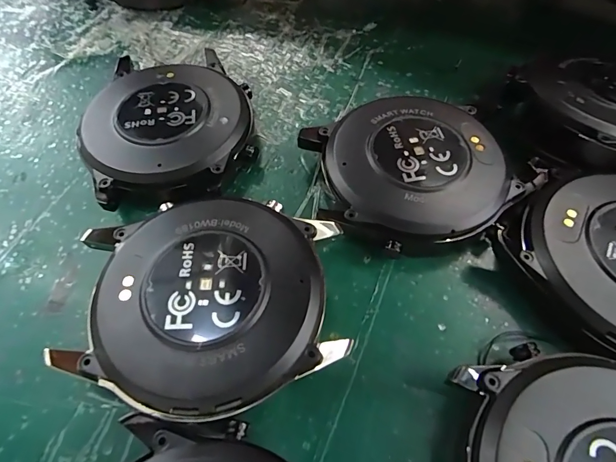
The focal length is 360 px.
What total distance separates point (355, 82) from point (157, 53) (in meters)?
0.070

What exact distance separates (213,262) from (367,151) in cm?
4.5

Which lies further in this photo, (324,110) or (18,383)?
(324,110)

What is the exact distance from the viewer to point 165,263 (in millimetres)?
72

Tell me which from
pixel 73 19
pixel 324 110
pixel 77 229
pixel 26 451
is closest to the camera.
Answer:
pixel 26 451

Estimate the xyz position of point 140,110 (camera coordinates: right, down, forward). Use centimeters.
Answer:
(-4.4, -3.1, 9.5)

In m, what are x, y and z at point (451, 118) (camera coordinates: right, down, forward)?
(0.037, -0.029, 0.093)

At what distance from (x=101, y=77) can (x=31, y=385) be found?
0.313ft

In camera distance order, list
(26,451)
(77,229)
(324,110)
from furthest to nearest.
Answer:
(324,110), (77,229), (26,451)

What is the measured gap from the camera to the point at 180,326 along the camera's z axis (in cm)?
6.6

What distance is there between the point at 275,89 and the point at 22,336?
0.302 ft

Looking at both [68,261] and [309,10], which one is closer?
[68,261]

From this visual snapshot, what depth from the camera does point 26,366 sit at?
7.3 centimetres

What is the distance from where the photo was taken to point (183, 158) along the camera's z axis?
88mm

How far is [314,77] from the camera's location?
11.9cm

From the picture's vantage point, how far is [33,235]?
3.50 inches

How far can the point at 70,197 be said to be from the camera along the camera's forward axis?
0.310 feet

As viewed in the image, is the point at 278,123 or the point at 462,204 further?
the point at 278,123

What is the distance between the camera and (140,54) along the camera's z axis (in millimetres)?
126

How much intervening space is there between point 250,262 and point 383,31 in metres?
0.105

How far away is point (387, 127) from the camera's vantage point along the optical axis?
92mm

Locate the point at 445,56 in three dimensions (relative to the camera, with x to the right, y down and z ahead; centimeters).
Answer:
(4.7, -6.0, 12.5)

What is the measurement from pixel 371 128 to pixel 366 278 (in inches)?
1.51
